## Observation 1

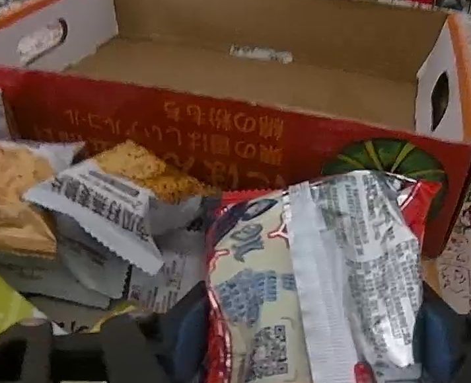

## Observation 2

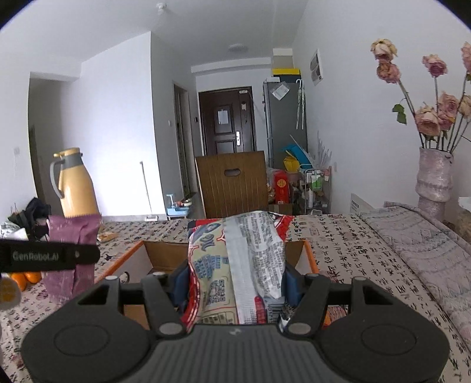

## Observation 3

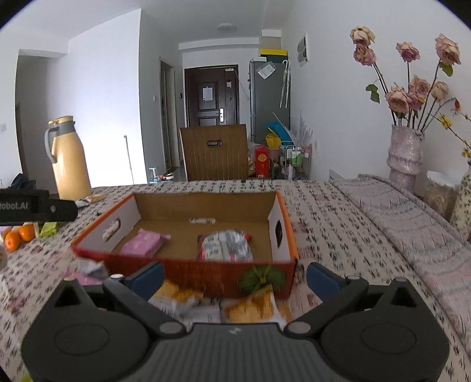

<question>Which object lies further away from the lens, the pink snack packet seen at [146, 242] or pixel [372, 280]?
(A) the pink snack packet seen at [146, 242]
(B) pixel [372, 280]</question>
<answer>A</answer>
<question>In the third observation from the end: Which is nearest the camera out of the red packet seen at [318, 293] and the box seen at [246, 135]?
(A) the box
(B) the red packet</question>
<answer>B</answer>
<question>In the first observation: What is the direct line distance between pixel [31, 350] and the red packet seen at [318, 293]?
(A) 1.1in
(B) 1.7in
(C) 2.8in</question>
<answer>C</answer>
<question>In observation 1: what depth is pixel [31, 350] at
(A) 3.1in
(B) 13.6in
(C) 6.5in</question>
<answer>A</answer>
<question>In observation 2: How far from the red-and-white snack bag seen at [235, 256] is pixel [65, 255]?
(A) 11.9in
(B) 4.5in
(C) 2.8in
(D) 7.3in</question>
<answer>B</answer>
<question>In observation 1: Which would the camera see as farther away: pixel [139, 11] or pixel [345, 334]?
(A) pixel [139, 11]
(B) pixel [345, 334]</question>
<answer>A</answer>
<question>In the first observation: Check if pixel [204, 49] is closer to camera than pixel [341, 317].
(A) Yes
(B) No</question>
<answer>B</answer>
